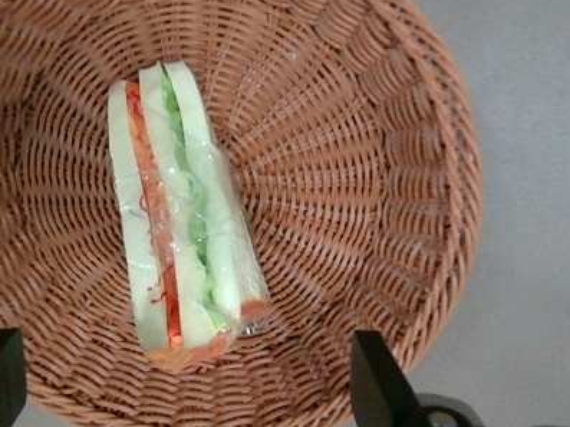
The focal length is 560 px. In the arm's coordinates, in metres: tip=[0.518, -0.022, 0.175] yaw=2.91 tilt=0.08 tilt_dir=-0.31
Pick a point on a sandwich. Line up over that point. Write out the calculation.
Sandwich: at (178, 225)
Where the gripper would land: (216, 260)
Offset right in the image ≈ -0.018 m
Offset up in the image ≈ 0.011 m
Image right, in the arm's axes = (cos(yaw), sin(yaw)) = (cos(2.91), sin(2.91)) = (-0.973, 0.230)
Image up, in the arm's axes = (-sin(yaw), cos(yaw)) = (-0.230, -0.973)
Move = offset right × image right + offset up × image up = -0.018 × (-0.973, 0.230) + 0.011 × (-0.230, -0.973) = (0.015, -0.015) m
Target = tip + move = (0.518, -0.022) + (0.015, -0.015) = (0.533, -0.037) m
Distance to move = √(0.015² + (-0.015)²) = 0.021 m
Lined up already (within 0.02 m)? 0.021 ≥ 0.02, so no
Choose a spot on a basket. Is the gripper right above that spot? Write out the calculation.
Basket: at (345, 95)
Where the gripper would land: (216, 260)
Offset right in the image ≈ 0.061 m
Offset up in the image ≈ 0.063 m
Image right, in the arm's axes = (cos(yaw), sin(yaw)) = (cos(2.91), sin(2.91)) = (-0.973, 0.230)
Image up, in the arm's axes = (-sin(yaw), cos(yaw)) = (-0.230, -0.973)
Move = offset right × image right + offset up × image up = 0.061 × (-0.973, 0.230) + 0.063 × (-0.230, -0.973) = (-0.074, -0.047) m
Target = tip + move = (0.518, -0.022) + (-0.074, -0.047) = (0.444, -0.069) m
Distance to move = √((-0.074)² + (-0.047)²) = 0.088 m
Lined up (within 0.02 m)? 0.088 ≥ 0.02, so no
